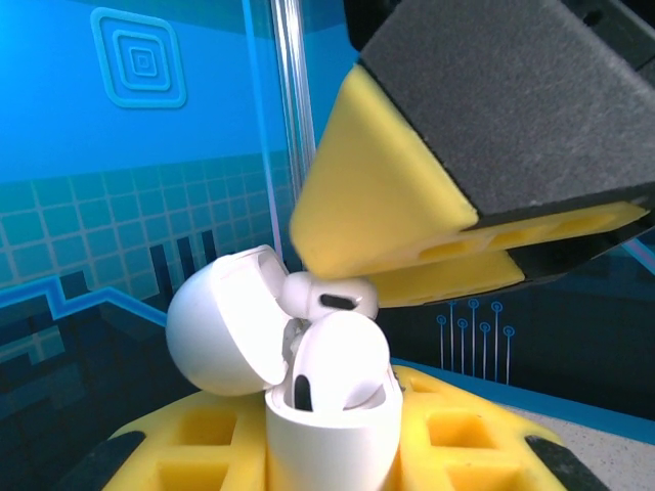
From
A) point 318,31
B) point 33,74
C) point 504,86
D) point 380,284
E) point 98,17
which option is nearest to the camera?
point 504,86

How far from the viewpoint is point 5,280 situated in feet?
1.35

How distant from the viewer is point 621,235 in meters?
0.11

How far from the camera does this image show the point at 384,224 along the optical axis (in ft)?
0.22

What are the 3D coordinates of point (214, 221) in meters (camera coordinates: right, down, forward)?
(-0.177, -0.037, 0.623)

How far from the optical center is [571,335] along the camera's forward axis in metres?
0.58

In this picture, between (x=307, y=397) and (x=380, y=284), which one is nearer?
(x=307, y=397)

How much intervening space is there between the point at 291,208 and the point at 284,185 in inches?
1.82

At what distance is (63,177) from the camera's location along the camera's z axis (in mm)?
450

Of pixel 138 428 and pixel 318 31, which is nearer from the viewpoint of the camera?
pixel 138 428

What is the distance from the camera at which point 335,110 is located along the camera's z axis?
70 millimetres

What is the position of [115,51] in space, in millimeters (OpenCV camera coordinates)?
(-262, -239, 487)

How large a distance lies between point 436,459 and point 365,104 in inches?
2.35

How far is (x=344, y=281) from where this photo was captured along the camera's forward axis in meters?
0.08

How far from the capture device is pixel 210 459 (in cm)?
6.7

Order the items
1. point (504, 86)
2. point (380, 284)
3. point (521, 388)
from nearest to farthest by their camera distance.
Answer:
point (504, 86) < point (380, 284) < point (521, 388)

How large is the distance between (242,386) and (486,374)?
689 millimetres

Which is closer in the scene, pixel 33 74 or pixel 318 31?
pixel 33 74

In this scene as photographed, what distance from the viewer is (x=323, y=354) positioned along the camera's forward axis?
0.07m

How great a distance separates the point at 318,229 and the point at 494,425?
0.05 m

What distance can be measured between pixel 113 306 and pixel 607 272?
2.133 feet

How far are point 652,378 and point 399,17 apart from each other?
667mm

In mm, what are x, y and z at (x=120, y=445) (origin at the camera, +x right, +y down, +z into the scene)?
(-37, 36, 70)
